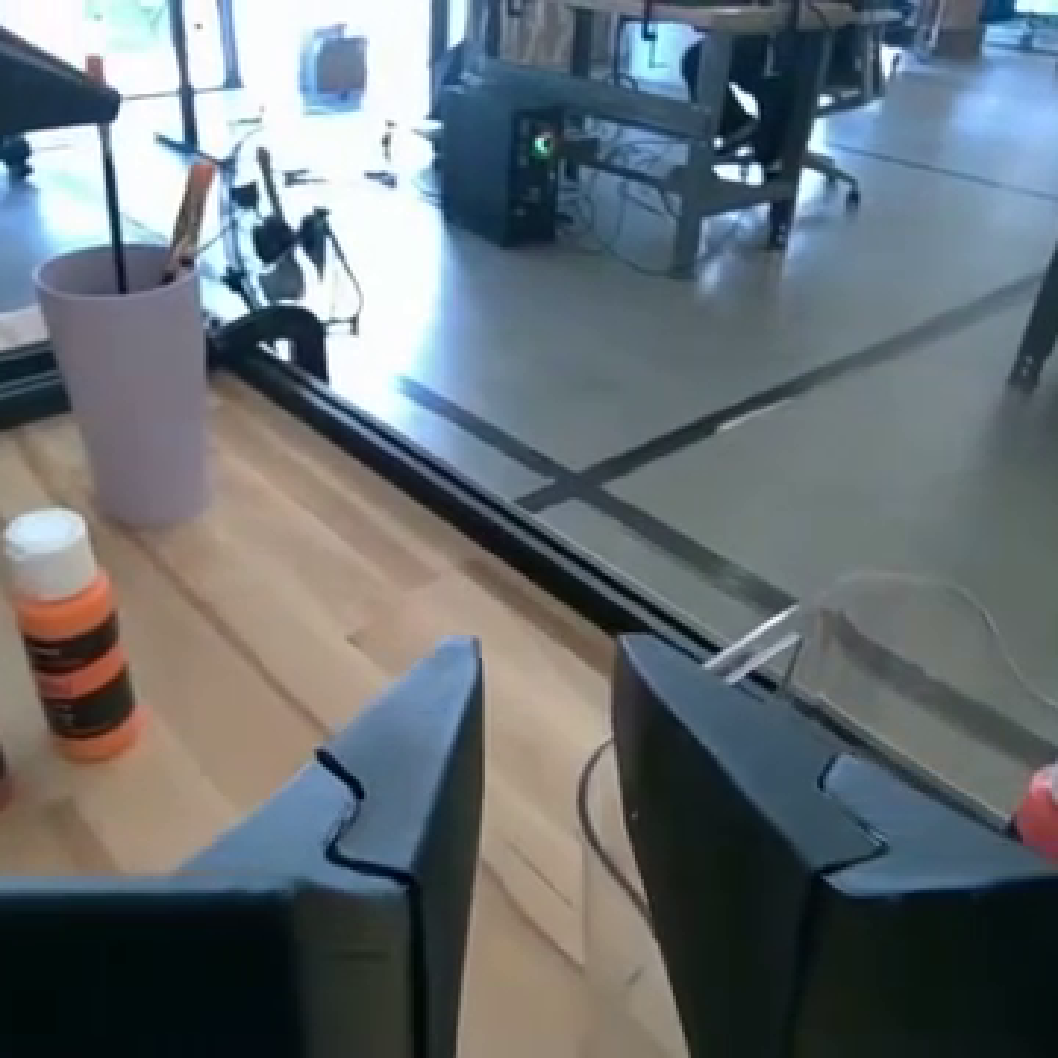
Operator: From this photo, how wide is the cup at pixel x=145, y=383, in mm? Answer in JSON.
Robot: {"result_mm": 68}
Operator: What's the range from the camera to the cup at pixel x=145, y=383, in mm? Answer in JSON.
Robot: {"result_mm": 463}
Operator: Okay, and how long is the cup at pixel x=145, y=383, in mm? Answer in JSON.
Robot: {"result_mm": 146}
